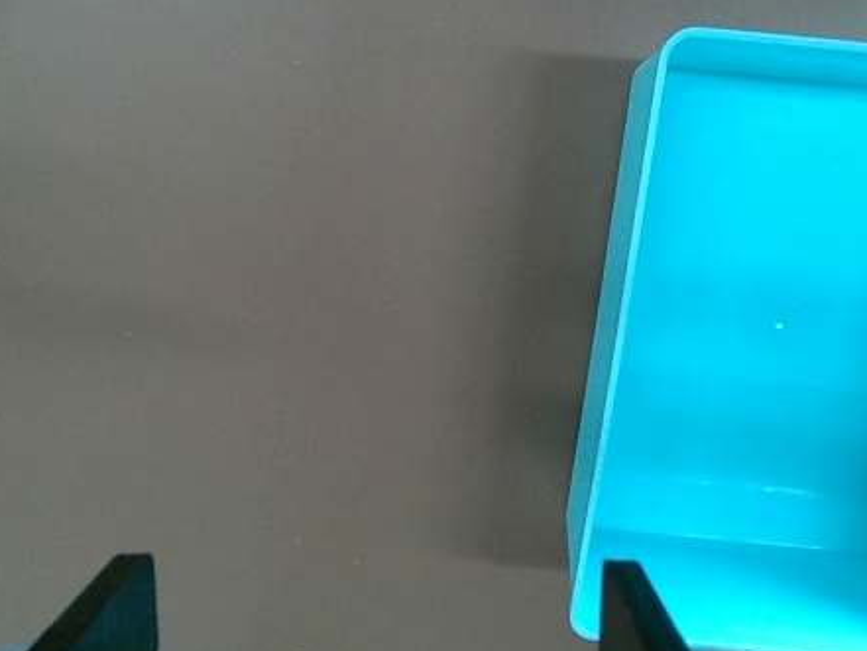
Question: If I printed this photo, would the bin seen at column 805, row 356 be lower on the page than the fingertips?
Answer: no

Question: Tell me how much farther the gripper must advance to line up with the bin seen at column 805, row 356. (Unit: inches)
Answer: 12.0

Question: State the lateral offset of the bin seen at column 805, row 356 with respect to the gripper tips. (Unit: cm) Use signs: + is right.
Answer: 24.3

